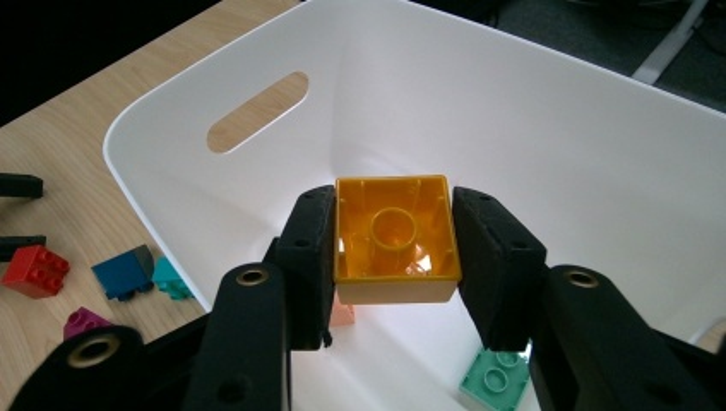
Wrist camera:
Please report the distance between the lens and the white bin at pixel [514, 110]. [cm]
I'd estimate 20.8 centimeters.
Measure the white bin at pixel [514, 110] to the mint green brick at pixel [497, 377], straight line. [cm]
Somewhere around 15.9 centimeters.
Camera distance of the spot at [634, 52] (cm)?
I'd estimate 138.0 centimeters.
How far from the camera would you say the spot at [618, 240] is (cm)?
I'd say 20.6 centimeters.
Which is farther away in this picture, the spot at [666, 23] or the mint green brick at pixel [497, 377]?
the spot at [666, 23]
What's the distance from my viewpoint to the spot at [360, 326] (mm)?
Around 256 millimeters.
